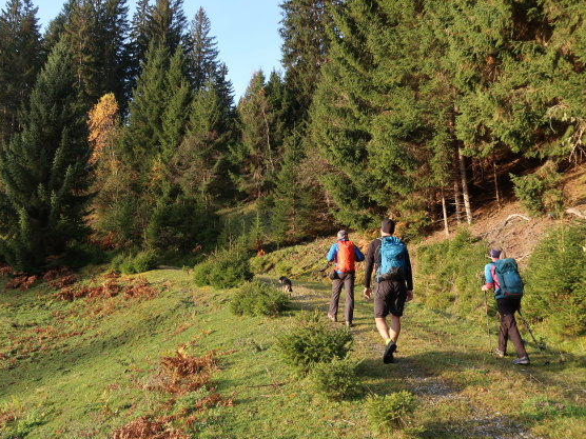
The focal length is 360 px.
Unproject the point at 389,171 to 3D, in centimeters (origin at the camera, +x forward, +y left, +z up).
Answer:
(1676, -449, 228)

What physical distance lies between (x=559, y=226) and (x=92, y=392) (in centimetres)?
1181

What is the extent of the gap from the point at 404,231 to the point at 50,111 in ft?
77.7

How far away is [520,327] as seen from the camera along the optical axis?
906 centimetres

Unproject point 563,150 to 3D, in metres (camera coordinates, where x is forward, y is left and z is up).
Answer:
(11.14, -8.28, 2.15)

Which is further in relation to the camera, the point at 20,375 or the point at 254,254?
the point at 254,254

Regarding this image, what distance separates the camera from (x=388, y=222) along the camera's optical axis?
6.01m

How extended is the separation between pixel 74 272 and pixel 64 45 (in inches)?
655

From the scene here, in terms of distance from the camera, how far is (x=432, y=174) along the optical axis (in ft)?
52.5

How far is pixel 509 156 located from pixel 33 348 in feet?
70.5

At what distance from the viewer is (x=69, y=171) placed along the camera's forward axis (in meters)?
22.0

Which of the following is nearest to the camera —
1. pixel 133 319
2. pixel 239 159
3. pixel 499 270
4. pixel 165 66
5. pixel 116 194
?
pixel 499 270

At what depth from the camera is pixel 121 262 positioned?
20665 mm

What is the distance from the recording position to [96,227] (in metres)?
28.5

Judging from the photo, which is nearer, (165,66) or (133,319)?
(133,319)

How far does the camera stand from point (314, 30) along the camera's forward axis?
38.4m

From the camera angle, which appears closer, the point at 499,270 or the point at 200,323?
the point at 499,270

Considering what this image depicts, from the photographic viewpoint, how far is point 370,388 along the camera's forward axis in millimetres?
4853

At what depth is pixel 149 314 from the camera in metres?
13.3

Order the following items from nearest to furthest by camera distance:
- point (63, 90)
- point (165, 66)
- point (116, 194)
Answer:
point (63, 90)
point (116, 194)
point (165, 66)

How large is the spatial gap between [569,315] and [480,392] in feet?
15.2

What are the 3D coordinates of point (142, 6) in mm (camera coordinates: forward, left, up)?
(54194, 23485, 33302)

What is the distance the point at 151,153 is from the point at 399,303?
37.4m
